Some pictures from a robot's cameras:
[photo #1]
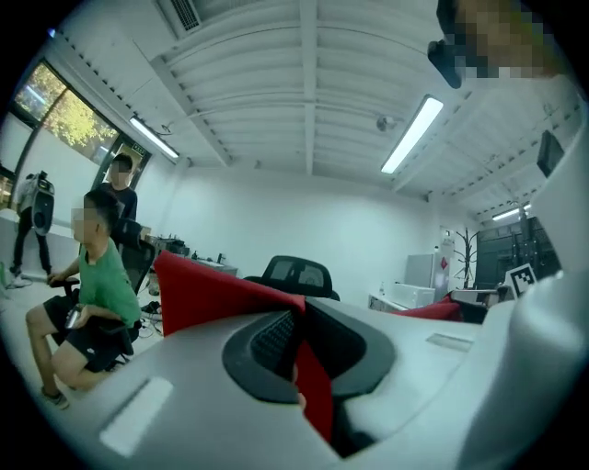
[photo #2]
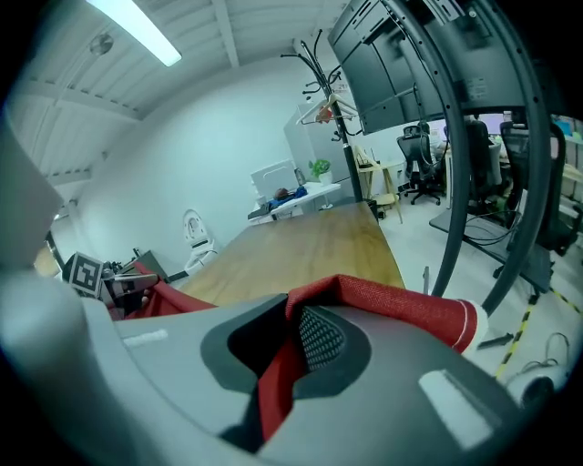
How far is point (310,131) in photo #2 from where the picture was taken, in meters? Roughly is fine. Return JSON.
{"answer_m": 1.1}
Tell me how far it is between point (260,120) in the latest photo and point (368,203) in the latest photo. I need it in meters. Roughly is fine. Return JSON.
{"answer_m": 1.6}
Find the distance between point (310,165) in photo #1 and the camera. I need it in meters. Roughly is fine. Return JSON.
{"answer_m": 2.2}
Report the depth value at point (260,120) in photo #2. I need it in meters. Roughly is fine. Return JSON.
{"answer_m": 1.4}
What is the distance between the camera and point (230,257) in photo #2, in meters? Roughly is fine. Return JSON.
{"answer_m": 0.4}
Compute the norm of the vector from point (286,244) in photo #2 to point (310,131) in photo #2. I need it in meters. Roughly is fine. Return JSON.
{"answer_m": 1.2}
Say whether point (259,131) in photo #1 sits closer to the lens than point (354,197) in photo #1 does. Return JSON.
{"answer": true}
